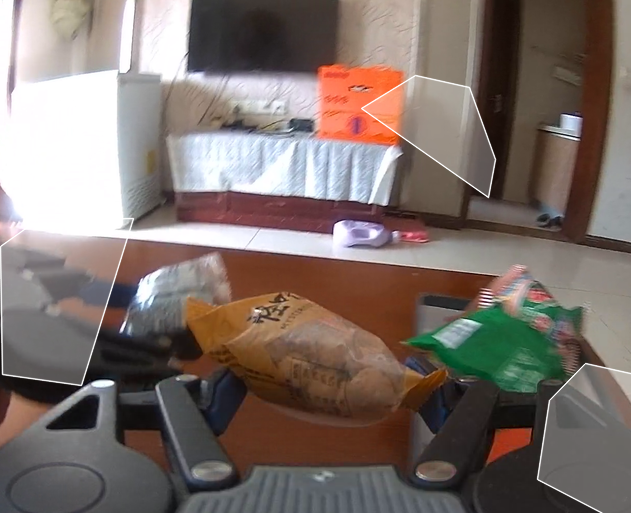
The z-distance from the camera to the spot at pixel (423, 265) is 5.8 ft.
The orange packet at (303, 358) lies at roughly 0.3 ft from the camera.
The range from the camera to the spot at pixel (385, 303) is 1.5 ft.
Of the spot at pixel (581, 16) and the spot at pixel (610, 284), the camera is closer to the spot at pixel (610, 284).
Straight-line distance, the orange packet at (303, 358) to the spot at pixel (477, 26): 8.0 ft.
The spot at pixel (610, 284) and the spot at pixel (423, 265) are 3.8 ft apart.
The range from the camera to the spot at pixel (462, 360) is 0.8 ft.
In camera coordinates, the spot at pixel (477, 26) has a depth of 6.0 ft.
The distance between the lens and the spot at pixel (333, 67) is 5.6 ft.
